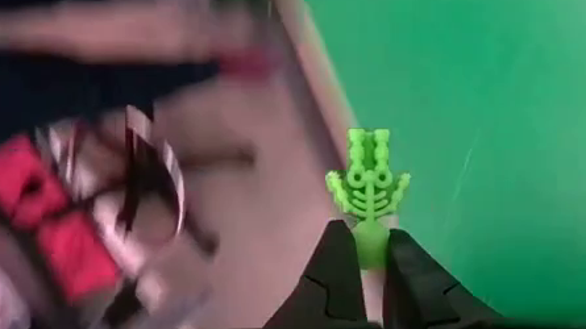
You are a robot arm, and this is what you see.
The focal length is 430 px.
From the camera, how far is point x=456, y=178? I need it in m. Answer in JSON. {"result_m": 0.206}
am i right that point x=100, y=220 is further from camera than point x=217, y=125
Answer in JSON. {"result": true}
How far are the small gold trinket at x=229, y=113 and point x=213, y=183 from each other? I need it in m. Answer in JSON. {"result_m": null}
